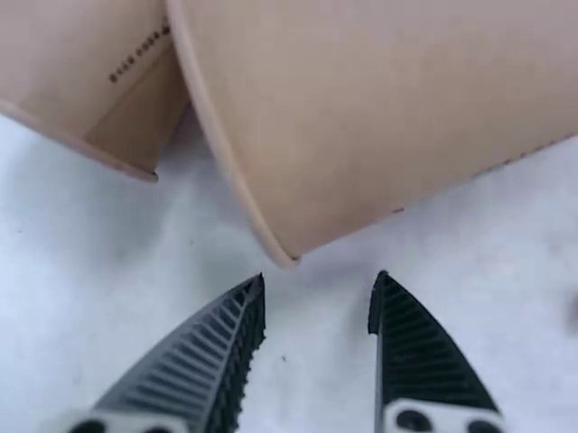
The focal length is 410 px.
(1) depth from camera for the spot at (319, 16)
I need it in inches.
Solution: 2.7
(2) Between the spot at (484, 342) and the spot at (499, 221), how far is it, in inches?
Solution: 1.4
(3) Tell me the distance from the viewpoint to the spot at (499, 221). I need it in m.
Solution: 0.119
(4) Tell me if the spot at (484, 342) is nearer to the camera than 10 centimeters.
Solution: no
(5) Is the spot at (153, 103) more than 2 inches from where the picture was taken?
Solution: yes
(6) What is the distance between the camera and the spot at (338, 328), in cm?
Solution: 13.1
